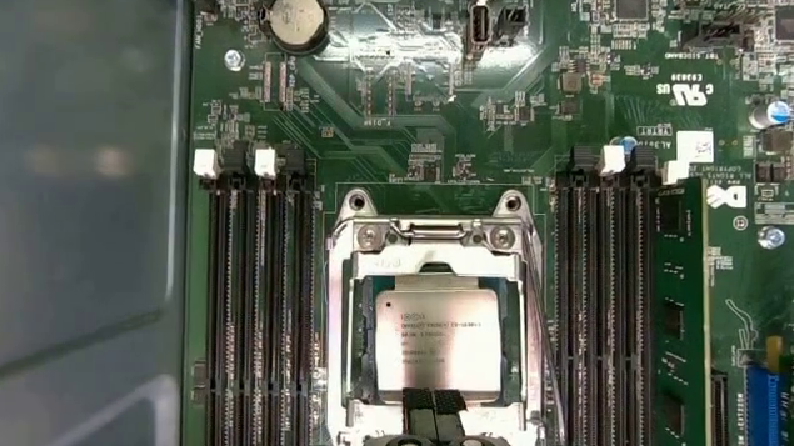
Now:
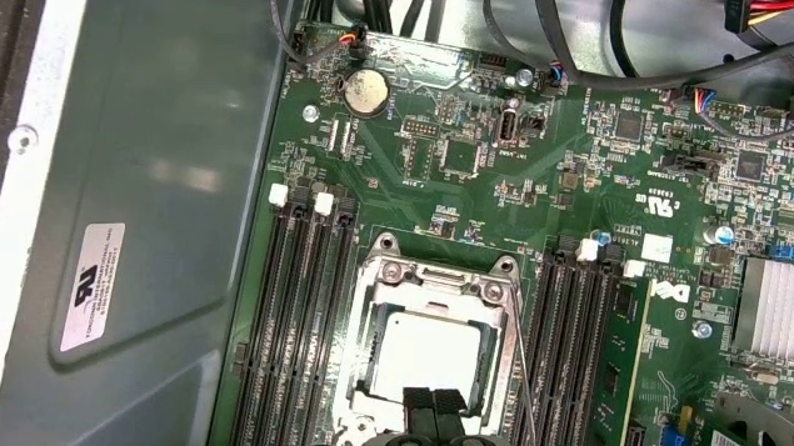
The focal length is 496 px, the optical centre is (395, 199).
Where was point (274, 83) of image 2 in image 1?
[180, 29]
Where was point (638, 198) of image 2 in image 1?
[659, 89]
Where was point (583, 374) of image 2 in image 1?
[634, 320]
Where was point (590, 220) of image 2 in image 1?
[606, 127]
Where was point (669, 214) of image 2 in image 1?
[702, 102]
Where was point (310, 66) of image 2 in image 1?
[224, 3]
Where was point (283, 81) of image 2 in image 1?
[194, 28]
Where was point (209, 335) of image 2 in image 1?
[150, 356]
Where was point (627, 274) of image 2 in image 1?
[667, 181]
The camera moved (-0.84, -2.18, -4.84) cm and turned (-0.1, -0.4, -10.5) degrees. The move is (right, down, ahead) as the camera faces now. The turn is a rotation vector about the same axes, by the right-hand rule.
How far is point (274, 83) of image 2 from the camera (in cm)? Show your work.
Same point in image 1: (180, 29)
Lens distortion: small
Without the rotation = (180, 29) rotated by (0.1, 0.4, 10.5) degrees = (218, -7)
Disparity in y = -7 - 83 = -90 px
Pixels from centre = -7 - 199 = -206 px
Depth = (focal length * move down - pixels from centre * move ahead) / disparity = (496 * (-2.18) - (-206) * (-4.84)) / (-90) = (-1081.28 - 997.04) / (-90) = -2078.32 / (-90) = 23.1 cm
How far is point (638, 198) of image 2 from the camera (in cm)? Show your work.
Same point in image 1: (659, 89)
Lens distortion: small
Without the rotation = (659, 89) rotated by (0.1, 0.4, 10.5) degrees = (679, 138)
Disparity in y = 138 - 198 = -60 px
Pixels from centre = 138 - 199 = -61 px
Depth = (focal length * move down - pixels from centre * move ahead) / disparity = (496 * (-2.18) - (-61) * (-4.84)) / (-60) = (-1081.28 - 295.24) / (-60) = -1376.52 / (-60) = 22.9 cm
